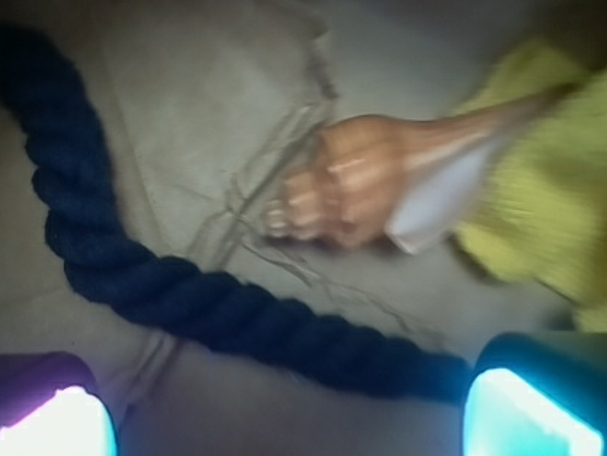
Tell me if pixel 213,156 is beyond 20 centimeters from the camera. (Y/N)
N

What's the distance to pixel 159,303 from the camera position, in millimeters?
102

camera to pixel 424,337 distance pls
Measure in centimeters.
12.5

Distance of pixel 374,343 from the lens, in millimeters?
117

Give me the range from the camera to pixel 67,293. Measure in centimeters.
11.7

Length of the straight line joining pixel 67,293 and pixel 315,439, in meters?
0.073

